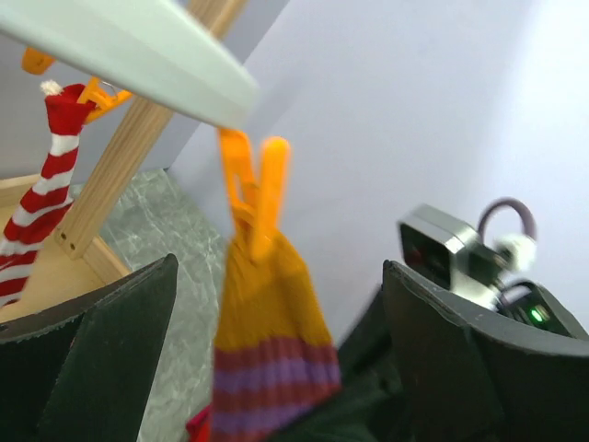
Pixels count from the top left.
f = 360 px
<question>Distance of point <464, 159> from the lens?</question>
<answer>666 mm.</answer>
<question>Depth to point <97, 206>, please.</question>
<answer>513 mm.</answer>
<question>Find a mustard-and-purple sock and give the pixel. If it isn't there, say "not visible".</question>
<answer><271, 323></answer>
